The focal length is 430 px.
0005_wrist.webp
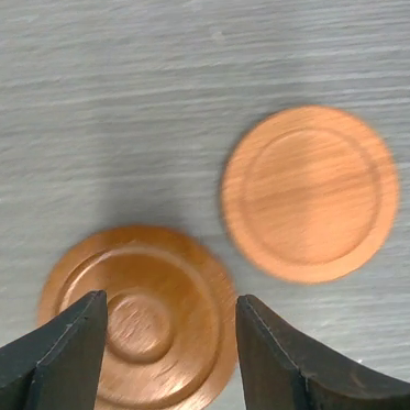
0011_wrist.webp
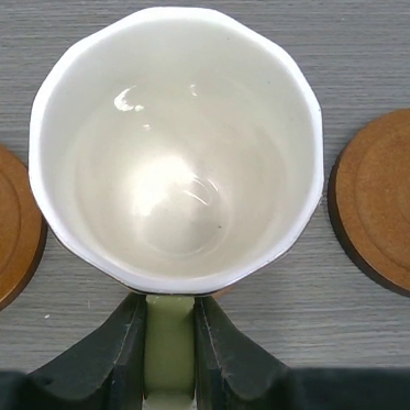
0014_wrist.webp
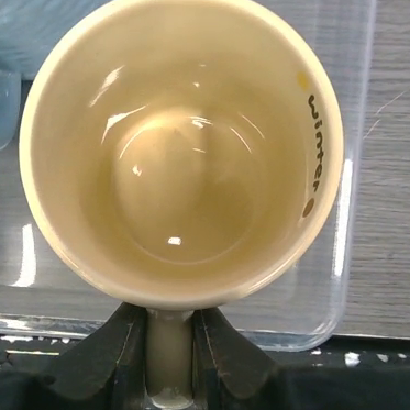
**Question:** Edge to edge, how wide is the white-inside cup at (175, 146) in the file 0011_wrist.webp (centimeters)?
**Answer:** About 8.3 centimeters

